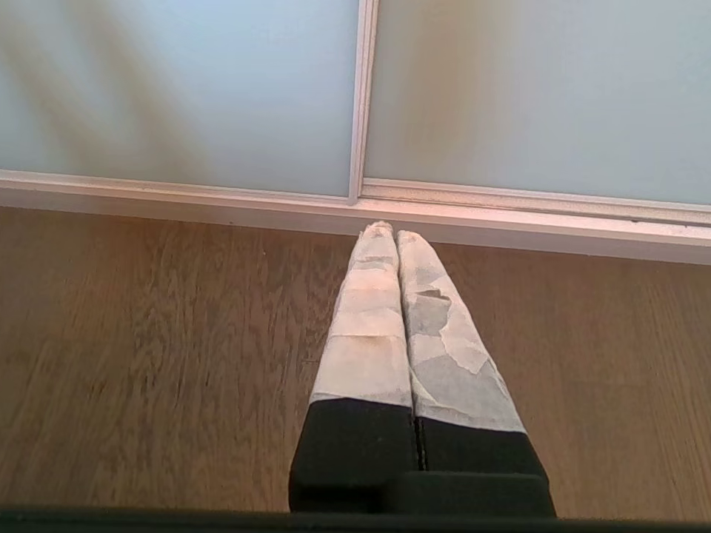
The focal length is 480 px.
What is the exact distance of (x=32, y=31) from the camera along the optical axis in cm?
50.1

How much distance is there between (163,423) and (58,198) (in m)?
0.417

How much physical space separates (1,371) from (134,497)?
0.288 m

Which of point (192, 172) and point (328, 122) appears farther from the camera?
point (192, 172)

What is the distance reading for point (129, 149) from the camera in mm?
678

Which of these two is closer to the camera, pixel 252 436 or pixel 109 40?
pixel 109 40

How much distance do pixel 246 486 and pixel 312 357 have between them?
0.196m

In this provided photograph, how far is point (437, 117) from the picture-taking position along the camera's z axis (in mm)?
581

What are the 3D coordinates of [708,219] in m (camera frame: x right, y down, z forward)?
(0.546, -0.073, 0.738)

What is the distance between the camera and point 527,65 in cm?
50.6

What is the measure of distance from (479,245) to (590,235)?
0.176 m

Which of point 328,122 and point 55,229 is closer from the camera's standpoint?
point 328,122

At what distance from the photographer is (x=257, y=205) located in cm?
77.2

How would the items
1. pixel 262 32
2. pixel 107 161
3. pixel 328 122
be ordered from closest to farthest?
pixel 262 32 < pixel 328 122 < pixel 107 161

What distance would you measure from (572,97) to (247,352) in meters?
0.554

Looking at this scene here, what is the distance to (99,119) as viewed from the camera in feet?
2.041

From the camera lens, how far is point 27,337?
2.348ft

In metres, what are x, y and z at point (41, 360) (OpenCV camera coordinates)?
(-0.471, 0.141, 0.703)

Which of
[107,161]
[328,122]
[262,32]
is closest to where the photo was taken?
[262,32]

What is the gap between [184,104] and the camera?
58.7cm

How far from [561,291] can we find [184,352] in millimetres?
620

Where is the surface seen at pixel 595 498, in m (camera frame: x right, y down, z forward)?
(0.338, 0.327, 0.667)

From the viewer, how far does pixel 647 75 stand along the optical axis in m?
0.510
